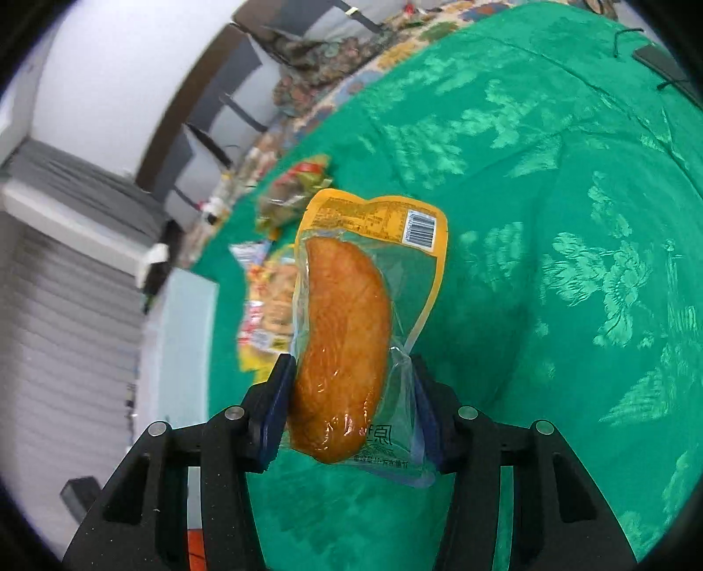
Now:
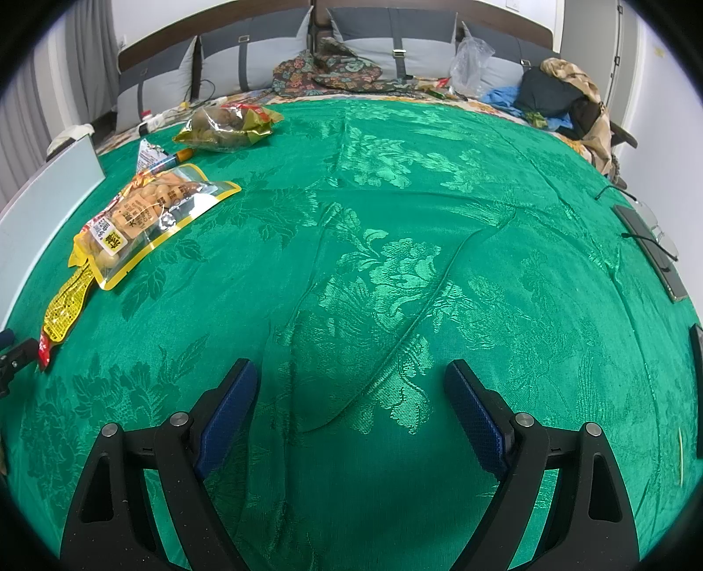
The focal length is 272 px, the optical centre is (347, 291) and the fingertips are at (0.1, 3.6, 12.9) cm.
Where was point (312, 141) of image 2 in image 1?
[366, 162]
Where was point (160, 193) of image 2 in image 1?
[287, 288]
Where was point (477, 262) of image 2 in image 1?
[554, 219]
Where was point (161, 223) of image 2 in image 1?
[299, 307]
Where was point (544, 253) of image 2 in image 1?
[604, 170]
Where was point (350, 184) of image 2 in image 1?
[425, 195]
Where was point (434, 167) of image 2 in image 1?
[475, 129]
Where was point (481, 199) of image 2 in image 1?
[531, 143]
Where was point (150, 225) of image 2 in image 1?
[295, 315]
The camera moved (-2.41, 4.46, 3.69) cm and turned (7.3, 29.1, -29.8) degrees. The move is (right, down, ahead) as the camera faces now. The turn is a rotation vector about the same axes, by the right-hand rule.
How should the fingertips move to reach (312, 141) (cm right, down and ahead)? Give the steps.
Same point in image 1: (366, 162)
Lens distortion: too large to triangulate
Estimated depth ≈ 27.1 cm
Right of the camera ≈ -4.0 cm
Down from the camera ≈ -16.9 cm
From the fingertips = (right, down, depth) - fingertips = (-4.0, -16.9, 27.1) - (0.1, 3.6, 12.9) = (-4.1, -20.5, 14.2) cm
Between the fingers? no
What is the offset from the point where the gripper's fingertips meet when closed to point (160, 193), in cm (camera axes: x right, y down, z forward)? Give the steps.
Same point in image 1: (287, 288)
Lens distortion: too large to triangulate
Estimated depth ≈ 17.3 cm
Right of the camera ≈ -15.4 cm
Down from the camera ≈ -8.1 cm
From the fingertips = (right, down, depth) - fingertips = (-15.4, -8.1, 17.3) - (0.1, 3.6, 12.9) = (-15.5, -11.7, 4.4) cm
Between the fingers? no
